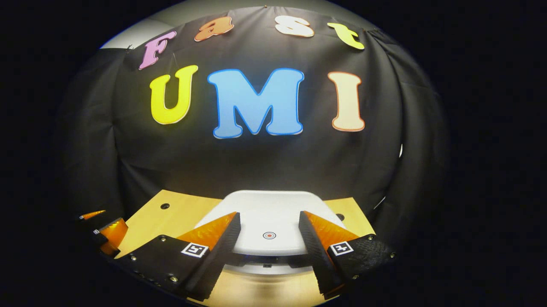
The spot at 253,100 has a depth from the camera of 43.2 cm.
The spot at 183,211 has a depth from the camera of 49.5 cm.
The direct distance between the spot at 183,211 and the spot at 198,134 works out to 41.1 cm.
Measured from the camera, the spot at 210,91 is 41.7 cm away.
